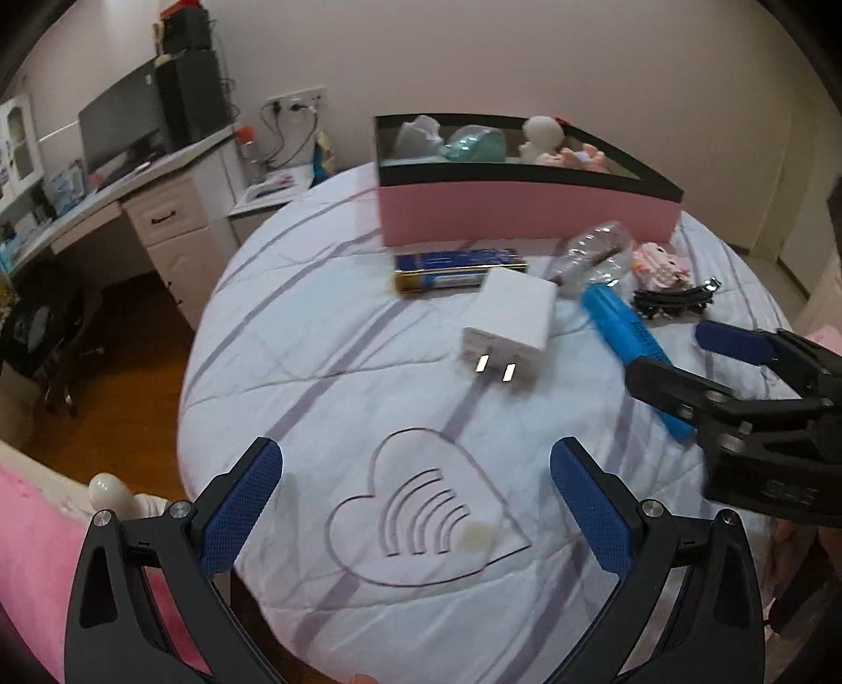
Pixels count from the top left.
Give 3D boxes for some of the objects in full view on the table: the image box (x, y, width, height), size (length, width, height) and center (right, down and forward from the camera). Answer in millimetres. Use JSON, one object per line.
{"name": "white power adapter", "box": [463, 267, 94, 115], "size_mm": [53, 36, 18], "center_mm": [43, -9, 150]}

